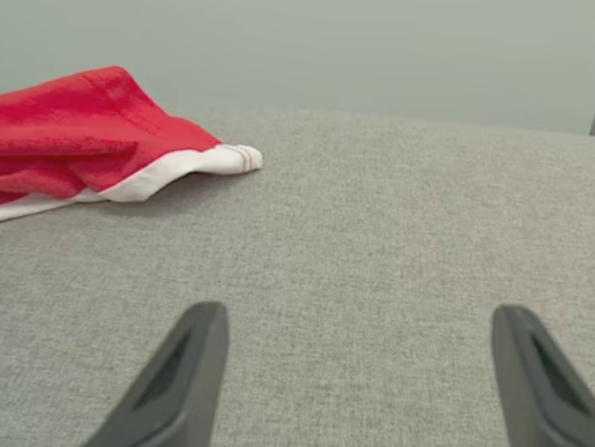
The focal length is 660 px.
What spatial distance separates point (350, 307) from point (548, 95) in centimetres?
59.2

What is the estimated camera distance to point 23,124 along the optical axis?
1.084 feet

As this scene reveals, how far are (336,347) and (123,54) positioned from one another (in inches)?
25.03

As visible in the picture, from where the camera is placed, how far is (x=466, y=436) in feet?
0.709

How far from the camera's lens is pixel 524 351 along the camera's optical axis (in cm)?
9.2

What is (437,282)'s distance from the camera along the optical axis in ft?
0.936

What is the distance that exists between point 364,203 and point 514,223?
0.077m

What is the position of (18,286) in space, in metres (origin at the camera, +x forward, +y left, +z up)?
(0.276, 0.115, -0.027)

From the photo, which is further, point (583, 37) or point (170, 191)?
point (583, 37)

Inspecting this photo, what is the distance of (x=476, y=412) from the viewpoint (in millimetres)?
225

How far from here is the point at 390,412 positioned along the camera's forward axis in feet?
0.735

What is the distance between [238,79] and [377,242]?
0.527 meters

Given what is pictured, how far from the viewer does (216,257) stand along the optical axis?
0.973 feet

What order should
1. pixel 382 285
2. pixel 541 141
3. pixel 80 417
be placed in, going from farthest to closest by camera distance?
1. pixel 541 141
2. pixel 382 285
3. pixel 80 417

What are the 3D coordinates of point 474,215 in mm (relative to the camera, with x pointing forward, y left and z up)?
(337, -91, 4)

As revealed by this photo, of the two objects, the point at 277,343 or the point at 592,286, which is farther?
the point at 592,286

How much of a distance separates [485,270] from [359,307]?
0.066 meters

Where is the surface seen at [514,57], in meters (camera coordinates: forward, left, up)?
(0.749, -0.244, 0.186)

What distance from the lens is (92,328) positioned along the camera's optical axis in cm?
25.5

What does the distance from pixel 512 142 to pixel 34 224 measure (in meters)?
0.303

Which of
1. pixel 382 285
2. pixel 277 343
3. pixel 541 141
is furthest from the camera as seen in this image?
pixel 541 141

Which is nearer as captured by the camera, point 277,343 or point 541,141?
point 277,343

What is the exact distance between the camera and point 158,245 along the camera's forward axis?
0.995 feet
